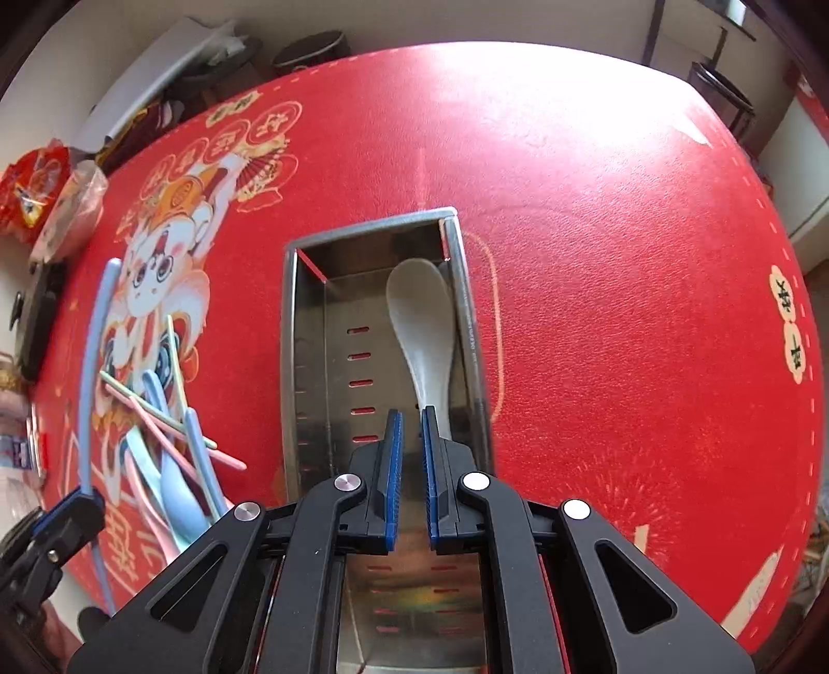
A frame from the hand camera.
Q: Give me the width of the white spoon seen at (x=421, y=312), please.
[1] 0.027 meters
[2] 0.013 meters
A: 1
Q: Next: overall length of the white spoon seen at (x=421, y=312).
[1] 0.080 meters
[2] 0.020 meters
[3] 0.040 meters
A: 1
